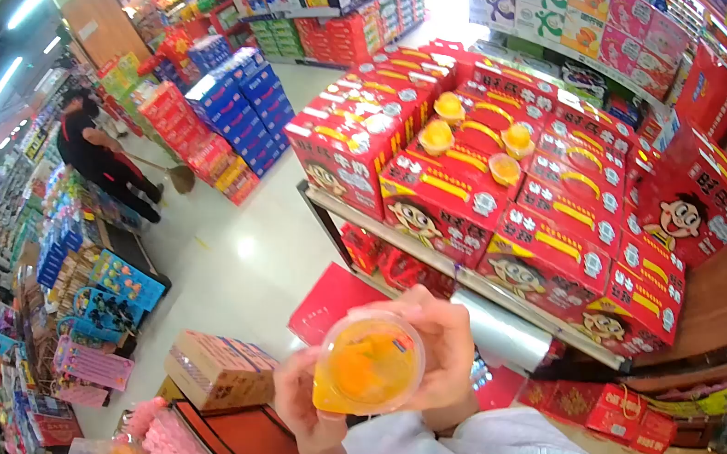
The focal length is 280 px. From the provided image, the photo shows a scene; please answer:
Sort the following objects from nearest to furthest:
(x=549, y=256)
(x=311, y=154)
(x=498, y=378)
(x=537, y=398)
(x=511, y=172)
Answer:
1. (x=549, y=256)
2. (x=511, y=172)
3. (x=311, y=154)
4. (x=537, y=398)
5. (x=498, y=378)

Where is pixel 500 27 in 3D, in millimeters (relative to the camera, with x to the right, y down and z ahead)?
(885, -1297, 1337)

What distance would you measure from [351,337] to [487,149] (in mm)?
587

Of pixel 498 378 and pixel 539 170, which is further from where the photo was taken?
pixel 498 378

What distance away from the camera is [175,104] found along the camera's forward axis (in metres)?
1.434

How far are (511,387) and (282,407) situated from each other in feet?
4.899

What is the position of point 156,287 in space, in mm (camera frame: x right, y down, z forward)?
(-1448, 417, 1563)

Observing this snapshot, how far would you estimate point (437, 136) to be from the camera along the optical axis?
0.565 metres

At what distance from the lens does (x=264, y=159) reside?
202.3cm

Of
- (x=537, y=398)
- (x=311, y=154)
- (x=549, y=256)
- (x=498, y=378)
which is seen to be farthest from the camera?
(x=498, y=378)

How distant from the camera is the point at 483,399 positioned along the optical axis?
1164mm

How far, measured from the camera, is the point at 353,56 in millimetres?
2369

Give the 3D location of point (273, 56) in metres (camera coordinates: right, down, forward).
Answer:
(-1.100, -2.094, 2.901)

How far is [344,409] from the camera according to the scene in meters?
0.156

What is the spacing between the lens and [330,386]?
16.0 centimetres

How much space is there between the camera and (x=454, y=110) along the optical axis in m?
0.618

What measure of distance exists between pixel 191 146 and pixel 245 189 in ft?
1.773

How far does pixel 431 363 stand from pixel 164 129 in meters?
1.990

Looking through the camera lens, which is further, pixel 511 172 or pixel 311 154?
pixel 311 154

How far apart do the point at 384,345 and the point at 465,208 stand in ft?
1.436

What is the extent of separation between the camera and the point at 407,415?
15.56 inches

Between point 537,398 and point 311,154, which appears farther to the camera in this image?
point 537,398

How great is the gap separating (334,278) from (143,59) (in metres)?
2.741
